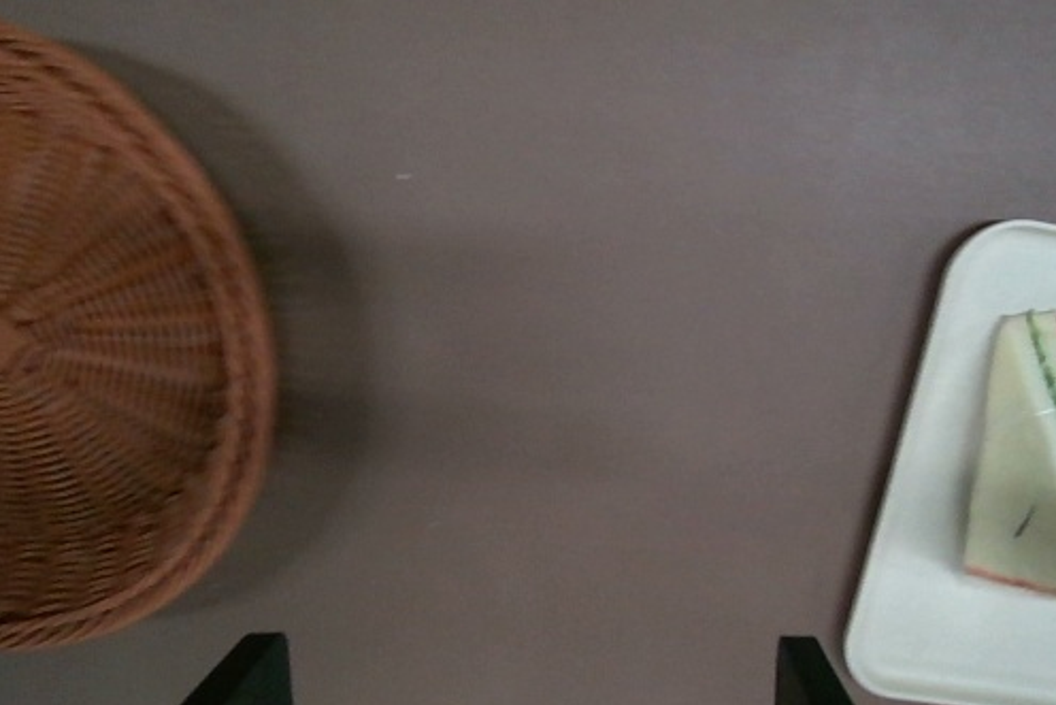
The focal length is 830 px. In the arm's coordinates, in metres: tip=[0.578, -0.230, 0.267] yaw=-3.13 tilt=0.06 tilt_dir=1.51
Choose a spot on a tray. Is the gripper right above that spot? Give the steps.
Tray: pixel (937, 629)
Where the gripper would land: (577, 368)
Offset right in the image ≈ 0.196 m
Offset up in the image ≈ -0.149 m
Image right, in the arm's axes = (cos(yaw), sin(yaw)) = (cos(-3.13), sin(-3.13)) = (-1.000, -0.012)
Image up, in the arm's axes = (-sin(yaw), cos(yaw)) = (0.012, -1.000)
Move = offset right × image right + offset up × image up = 0.196 × (-1.000, -0.012) + (-0.149) × (0.012, -1.000) = (-0.198, 0.147) m
Goal = tip + move = (0.578, -0.230) + (-0.198, 0.147) = (0.380, -0.083) m
Length of the move = √((-0.198)² + 0.147²) = 0.247 m
Lined up (within 0.02 m)? 0.247 ≥ 0.02, so no
